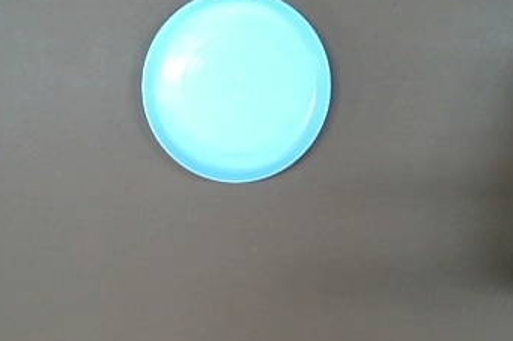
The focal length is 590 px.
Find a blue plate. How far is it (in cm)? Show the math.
Pixel: (236, 83)
Endpoints: (142, 86), (330, 86)
Size in the image = 330 - 142 = 188 px
True size ≈ 18.5 cm
Depth = focal length × true size / size in the image = 590 × 18.5 / 188 = 58.1 cm
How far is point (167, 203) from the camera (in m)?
0.61
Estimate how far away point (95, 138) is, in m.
0.60
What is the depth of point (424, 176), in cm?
59.5
